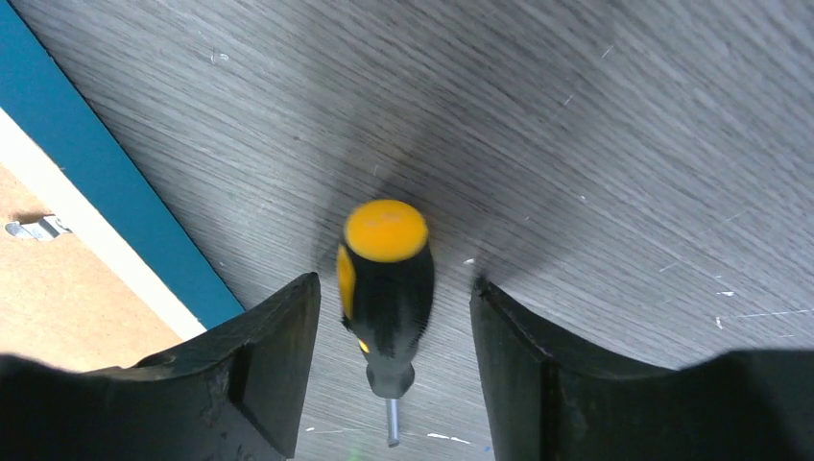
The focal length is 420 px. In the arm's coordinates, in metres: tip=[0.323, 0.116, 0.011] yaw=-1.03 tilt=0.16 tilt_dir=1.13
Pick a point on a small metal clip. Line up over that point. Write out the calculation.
Small metal clip: pixel (46, 230)
Spot straight below the gripper: (393, 285)
Error right in the image ≈ -0.116 m
Error up in the image ≈ 0.023 m
Image right, in the arm's axes = (cos(yaw), sin(yaw)) = (cos(-1.03), sin(-1.03)) = (0.515, -0.857)
Image up, in the arm's axes = (-sin(yaw), cos(yaw)) = (0.857, 0.515)
Move = error right × image right + error up × image up = -0.116 × (0.515, -0.857) + 0.023 × (0.857, 0.515) = (-0.040, 0.111) m
Target = tip + move = (0.323, 0.116) + (-0.040, 0.111) = (0.283, 0.227) m
Length of the move = √((-0.040)² + 0.111²) = 0.118 m
Already lined up (within 0.02 m)? 0.118 ≥ 0.02, so no
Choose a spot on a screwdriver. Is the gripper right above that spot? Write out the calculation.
Screwdriver: pixel (385, 264)
Spot straight below the gripper: (393, 285)
Error right in the image ≈ 0.001 m
Error up in the image ≈ 0.034 m
Image right, in the arm's axes = (cos(yaw), sin(yaw)) = (cos(-1.03), sin(-1.03)) = (0.515, -0.857)
Image up, in the arm's axes = (-sin(yaw), cos(yaw)) = (0.857, 0.515)
Move = error right × image right + error up × image up = 0.001 × (0.515, -0.857) + 0.034 × (0.857, 0.515) = (0.030, 0.017) m
Target = tip + move = (0.323, 0.116) + (0.030, 0.017) = (0.353, 0.133) m
Length of the move = √(0.030² + 0.017²) = 0.034 m
Lined up (within 0.02 m)? 0.034 ≥ 0.02, so no
